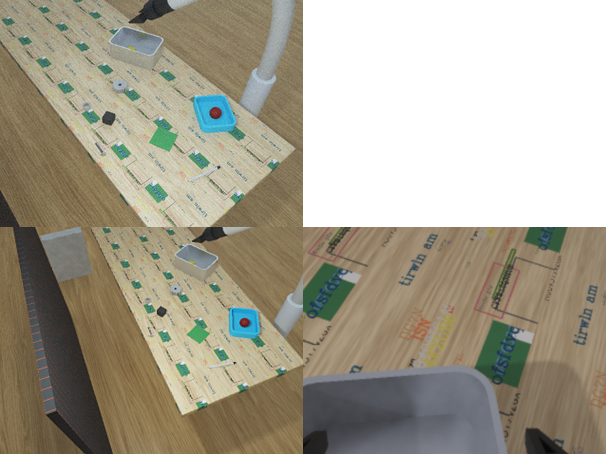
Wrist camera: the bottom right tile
[INFO] nearest to cam (the spot at pixel <394, 331>|the bin at <418, 430>): The bin at <418, 430>
[INFO] distance from camera to the spot at pixel <462, 420>: 30 centimeters
[INFO] est. distance the bin at <418, 430> to the spot at pixel <421, 369>: 7 centimeters
[INFO] distance from camera to the spot at pixel <421, 369>: 25 centimeters
